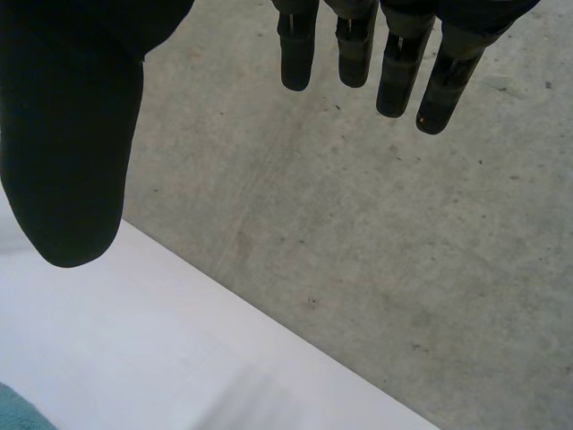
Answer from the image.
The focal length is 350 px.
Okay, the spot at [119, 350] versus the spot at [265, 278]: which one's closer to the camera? The spot at [119, 350].
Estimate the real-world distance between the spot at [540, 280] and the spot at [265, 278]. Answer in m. 0.481 m.
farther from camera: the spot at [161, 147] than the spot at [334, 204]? Yes.
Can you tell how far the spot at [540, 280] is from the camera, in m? 0.573 m.
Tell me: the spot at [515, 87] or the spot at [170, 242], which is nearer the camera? The spot at [515, 87].
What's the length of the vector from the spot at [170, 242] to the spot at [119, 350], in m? 0.351 m.
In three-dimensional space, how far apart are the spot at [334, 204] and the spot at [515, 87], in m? 0.354 m.
